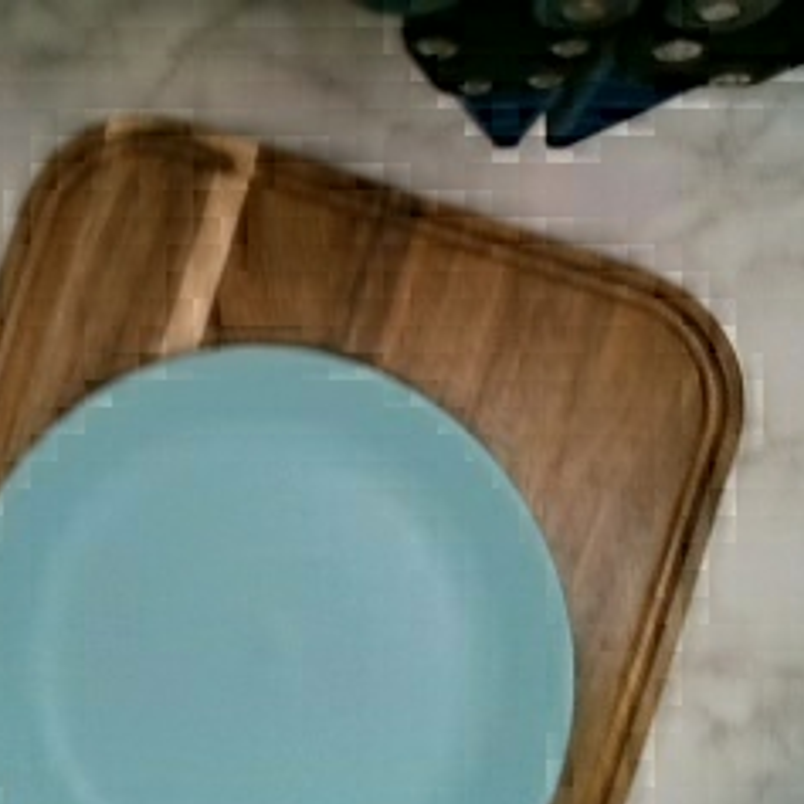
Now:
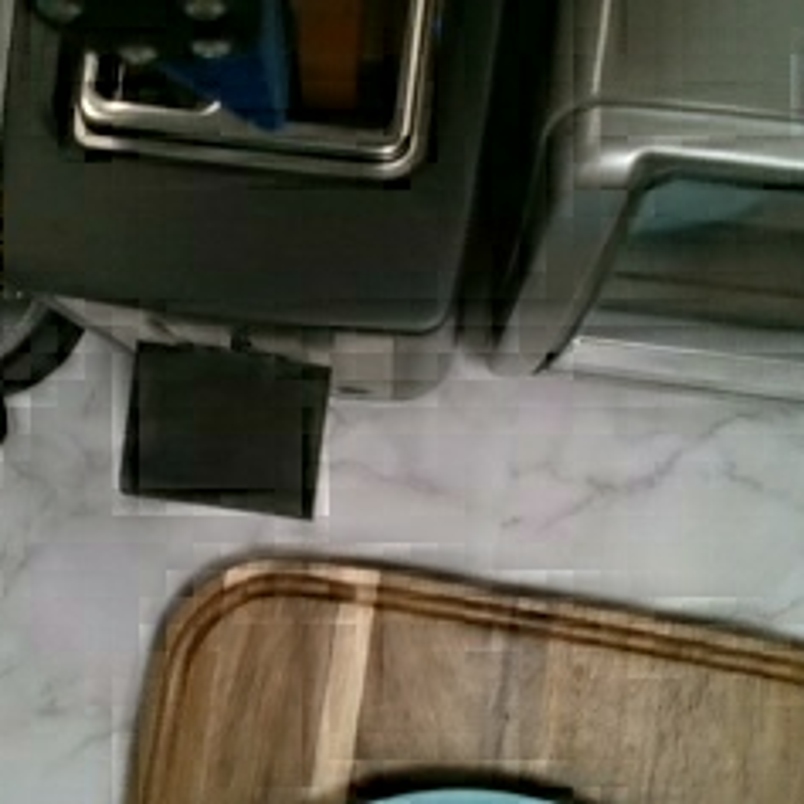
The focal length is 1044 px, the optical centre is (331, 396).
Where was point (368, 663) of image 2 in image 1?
[234, 235]
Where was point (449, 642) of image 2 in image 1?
[315, 227]
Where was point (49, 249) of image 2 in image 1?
out of view
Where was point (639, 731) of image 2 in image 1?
[481, 334]
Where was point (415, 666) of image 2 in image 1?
[279, 245]
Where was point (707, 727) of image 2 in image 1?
[546, 340]
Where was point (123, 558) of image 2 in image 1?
[14, 107]
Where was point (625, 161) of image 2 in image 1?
out of view
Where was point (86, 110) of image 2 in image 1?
out of view
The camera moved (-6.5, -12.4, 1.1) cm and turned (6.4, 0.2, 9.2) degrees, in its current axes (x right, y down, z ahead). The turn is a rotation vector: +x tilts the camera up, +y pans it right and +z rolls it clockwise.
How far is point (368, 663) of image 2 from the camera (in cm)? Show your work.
Same point in image 1: (234, 235)
Lens distortion: small
With the camera's turn undone = (234, 235) rotated by (-6.4, -0.2, -9.2) degrees = (216, 370)
Shift in y = 370 - 663 = -293 px
Pixels from centre = 370 - 396 = -26 px
Depth = (focal length · move down - pixels from centre · move ahead) / shift = (1044 · (-12.4) - (-26) · 1.1) / (-293) = (-12945.6 - (-28.6)) / (-293) = -12917 / (-293) = 44.1 cm
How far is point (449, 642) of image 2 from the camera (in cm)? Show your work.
Same point in image 1: (315, 227)
Lens distortion: small
With the camera's turn undone = (315, 227) rotated by (-6.4, -0.2, -9.2) degrees = (294, 349)
Shift in y = 349 - 642 = -293 px
Pixels from centre = 349 - 396 = -47 px
Depth = (focal length · move down - pixels from centre · move ahead) / shift = (1044 · (-12.4) - (-47) · 1.1) / (-293) = (-12945.6 - (-51.7)) / (-293) = -12893.9 / (-293) = 44.0 cm
